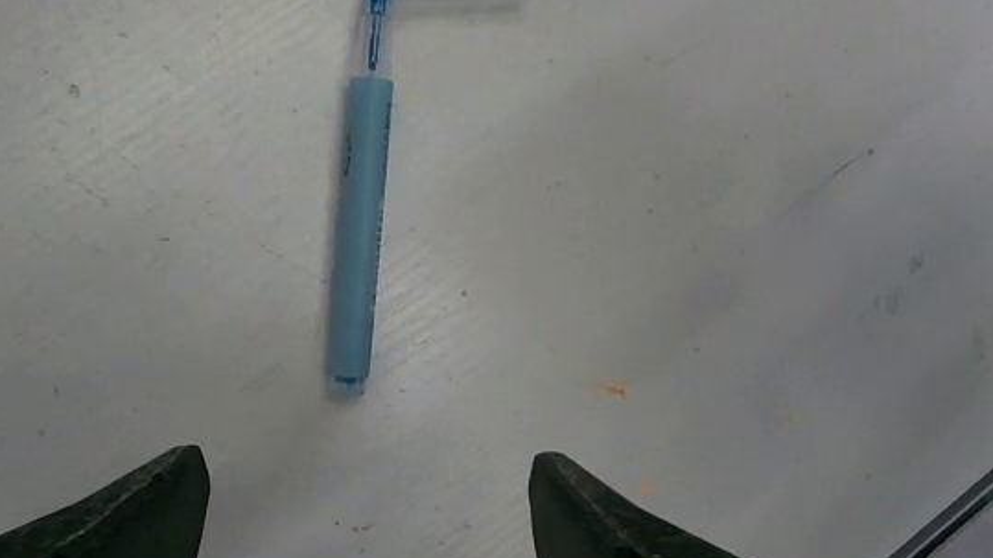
Prompt: Ignoring left-right and up-down, how far ahead of the fingers along the tool axis is the blue pen? Tell me briefly.
Response: 8.9 centimeters ahead.

